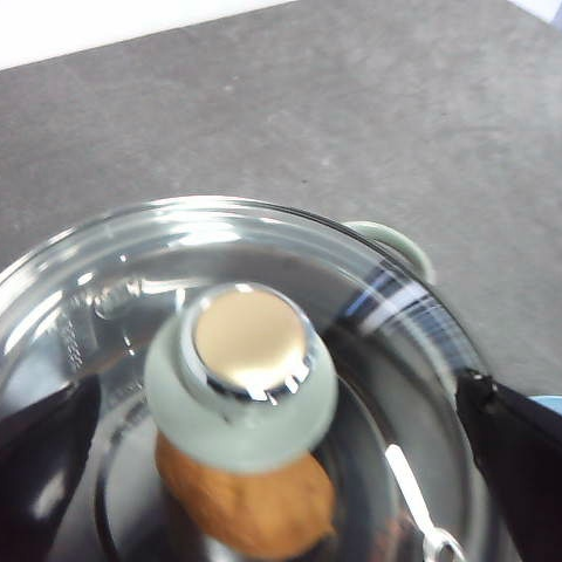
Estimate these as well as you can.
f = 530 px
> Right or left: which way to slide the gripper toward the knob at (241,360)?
Left
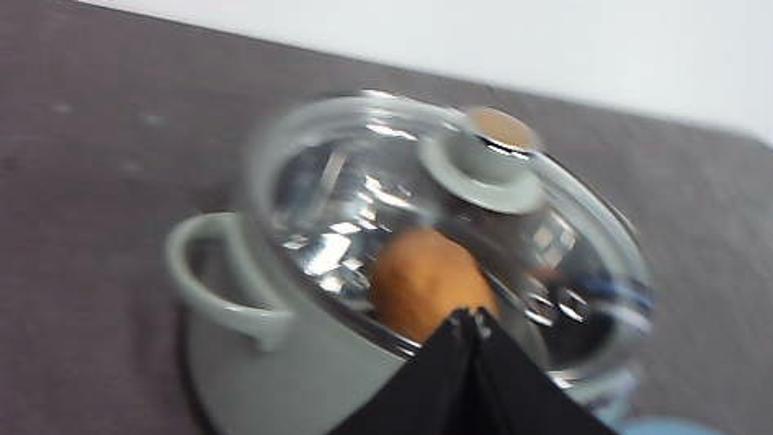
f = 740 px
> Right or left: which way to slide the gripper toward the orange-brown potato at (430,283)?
Left
